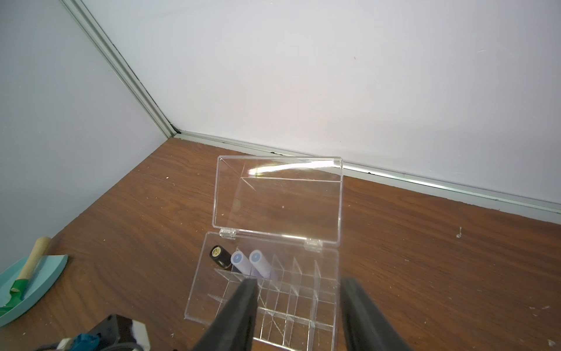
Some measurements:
axial distance tip to the black tube seen at 218,254	13.8 cm
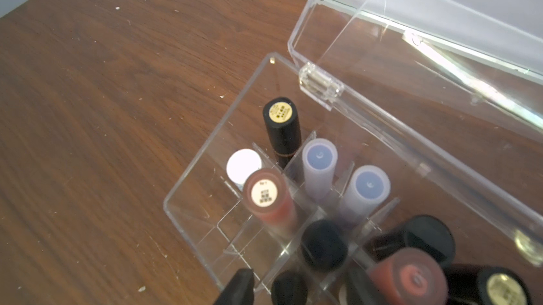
axial distance tip to the organizer seen at 200,176	11.1 cm
